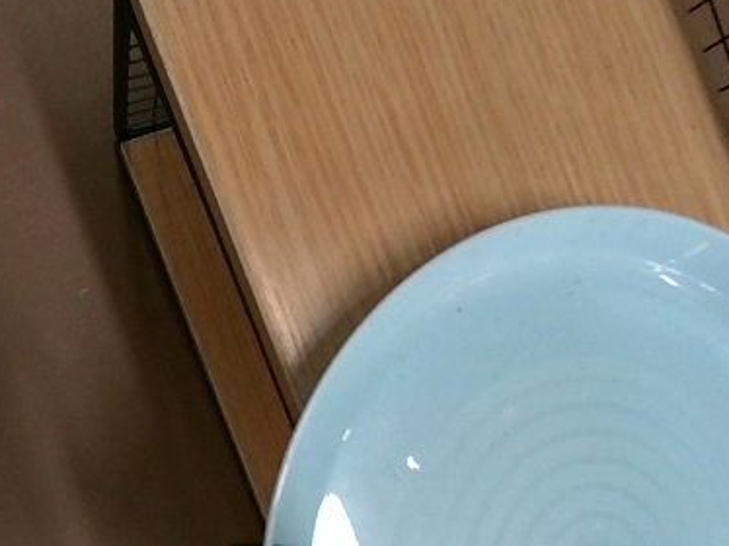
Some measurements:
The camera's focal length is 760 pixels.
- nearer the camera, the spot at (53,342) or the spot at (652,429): The spot at (652,429).
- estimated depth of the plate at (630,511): 18 cm.
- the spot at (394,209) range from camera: 19 cm.
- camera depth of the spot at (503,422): 18 cm.
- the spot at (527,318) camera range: 18 cm.
